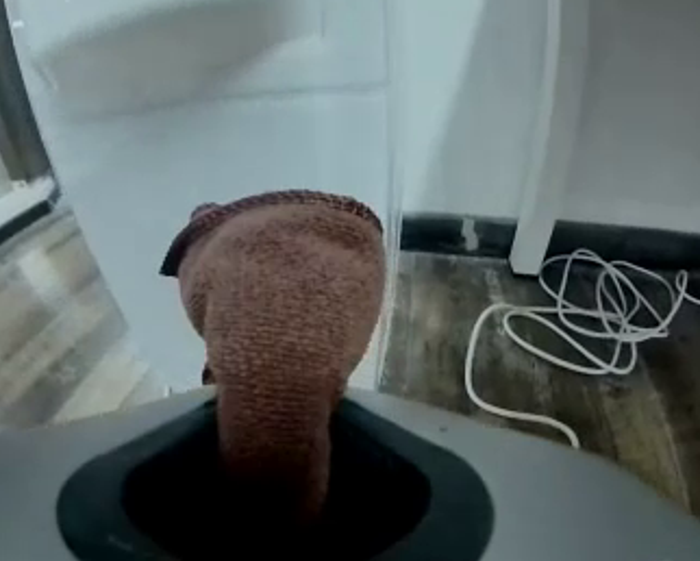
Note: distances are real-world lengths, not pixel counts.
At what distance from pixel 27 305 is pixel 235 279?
2.849 ft

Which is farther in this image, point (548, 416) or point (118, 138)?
point (548, 416)

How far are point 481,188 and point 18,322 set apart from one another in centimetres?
102.9

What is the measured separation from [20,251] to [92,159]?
99.0 cm

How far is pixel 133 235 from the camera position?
0.778ft

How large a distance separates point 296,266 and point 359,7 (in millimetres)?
123

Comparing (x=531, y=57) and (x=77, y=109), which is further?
(x=531, y=57)

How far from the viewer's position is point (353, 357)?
0.084 meters

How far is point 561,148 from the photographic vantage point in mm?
476

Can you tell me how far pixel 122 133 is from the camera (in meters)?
0.173

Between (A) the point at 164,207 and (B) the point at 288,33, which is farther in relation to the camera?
(A) the point at 164,207

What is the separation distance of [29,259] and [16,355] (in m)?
0.434

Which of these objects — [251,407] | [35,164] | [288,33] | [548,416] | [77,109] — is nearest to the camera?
[251,407]

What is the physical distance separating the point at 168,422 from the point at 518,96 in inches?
25.06

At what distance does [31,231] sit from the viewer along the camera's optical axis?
812mm

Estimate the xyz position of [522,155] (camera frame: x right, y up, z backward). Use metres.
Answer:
(0.321, 0.213, -0.552)

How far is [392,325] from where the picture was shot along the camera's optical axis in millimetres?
560

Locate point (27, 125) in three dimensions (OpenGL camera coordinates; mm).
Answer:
(-1268, 585, -807)

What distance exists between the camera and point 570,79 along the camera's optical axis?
15.96 inches

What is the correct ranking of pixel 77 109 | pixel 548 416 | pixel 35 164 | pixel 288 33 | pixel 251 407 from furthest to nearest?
1. pixel 35 164
2. pixel 548 416
3. pixel 77 109
4. pixel 288 33
5. pixel 251 407

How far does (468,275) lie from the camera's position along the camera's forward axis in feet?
2.125

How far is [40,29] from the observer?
13.5cm

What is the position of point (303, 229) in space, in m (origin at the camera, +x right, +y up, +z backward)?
(-0.011, 0.013, -0.080)
